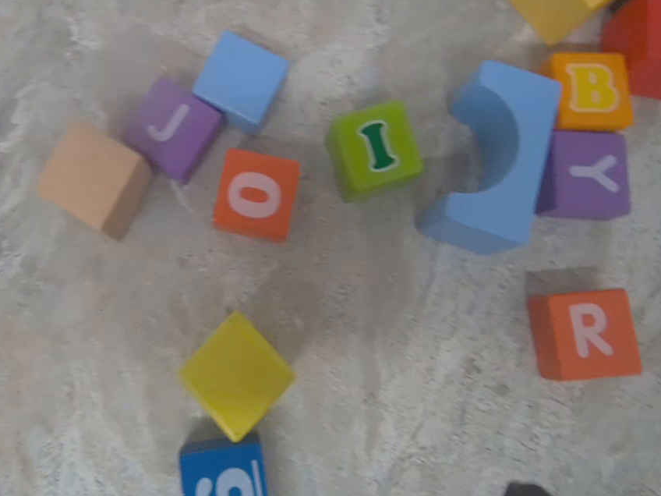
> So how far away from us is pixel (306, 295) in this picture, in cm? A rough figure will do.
22 cm
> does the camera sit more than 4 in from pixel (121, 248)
yes
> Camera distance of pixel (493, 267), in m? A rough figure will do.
0.23 m
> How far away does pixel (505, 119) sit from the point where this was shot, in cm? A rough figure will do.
21 cm
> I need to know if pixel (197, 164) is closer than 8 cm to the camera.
no
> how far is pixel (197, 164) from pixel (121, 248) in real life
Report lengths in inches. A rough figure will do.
2 in
